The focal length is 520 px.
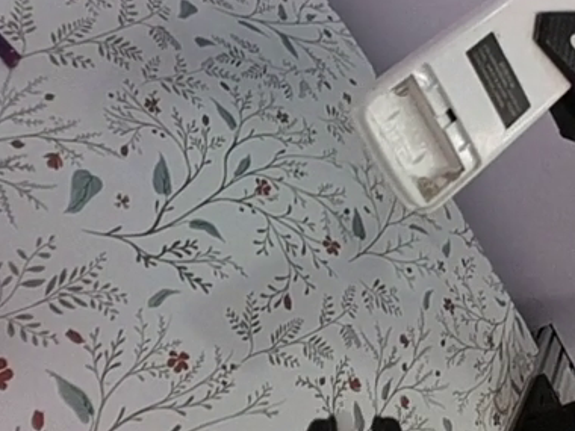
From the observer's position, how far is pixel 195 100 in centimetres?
39.6

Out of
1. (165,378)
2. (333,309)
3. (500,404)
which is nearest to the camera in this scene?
(165,378)

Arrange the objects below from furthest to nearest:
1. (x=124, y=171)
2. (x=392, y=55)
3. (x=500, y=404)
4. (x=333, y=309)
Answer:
(x=392, y=55), (x=500, y=404), (x=333, y=309), (x=124, y=171)

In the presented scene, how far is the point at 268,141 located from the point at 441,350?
247mm

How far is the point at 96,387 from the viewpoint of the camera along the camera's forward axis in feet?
0.809

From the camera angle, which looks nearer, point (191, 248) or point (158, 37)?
point (191, 248)

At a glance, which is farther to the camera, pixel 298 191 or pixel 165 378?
pixel 298 191

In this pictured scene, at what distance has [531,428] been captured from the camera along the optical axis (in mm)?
462

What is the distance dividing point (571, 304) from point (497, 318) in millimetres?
149

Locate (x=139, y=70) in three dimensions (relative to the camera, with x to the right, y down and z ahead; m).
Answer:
(-0.113, -0.107, 0.369)

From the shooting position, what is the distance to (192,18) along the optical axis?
43.8cm

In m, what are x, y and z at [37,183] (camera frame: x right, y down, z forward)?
(-0.144, -0.016, 0.274)

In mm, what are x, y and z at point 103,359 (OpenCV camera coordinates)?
(-98, 76, 257)

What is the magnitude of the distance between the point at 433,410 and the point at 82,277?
301 millimetres

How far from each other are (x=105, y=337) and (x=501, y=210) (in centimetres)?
54.4

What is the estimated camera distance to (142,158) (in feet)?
1.104

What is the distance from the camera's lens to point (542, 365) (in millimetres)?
584

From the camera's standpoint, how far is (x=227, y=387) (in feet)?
0.979

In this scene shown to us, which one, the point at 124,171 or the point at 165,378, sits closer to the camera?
the point at 165,378

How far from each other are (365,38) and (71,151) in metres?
0.515

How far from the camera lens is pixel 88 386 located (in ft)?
0.801

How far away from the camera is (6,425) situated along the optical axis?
20.7 centimetres

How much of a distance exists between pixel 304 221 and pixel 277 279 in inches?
2.63
